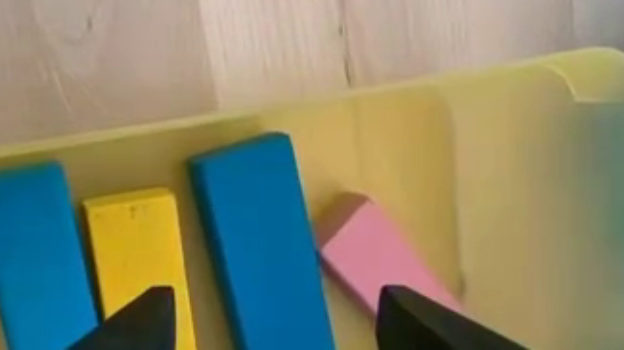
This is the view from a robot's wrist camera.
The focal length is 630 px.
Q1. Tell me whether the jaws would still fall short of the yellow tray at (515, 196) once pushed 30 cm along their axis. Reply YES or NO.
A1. NO

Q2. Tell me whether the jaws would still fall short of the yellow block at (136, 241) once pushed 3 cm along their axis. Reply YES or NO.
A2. YES

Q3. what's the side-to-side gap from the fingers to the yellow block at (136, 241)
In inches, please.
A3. left by 1.4

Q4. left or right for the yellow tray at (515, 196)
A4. right

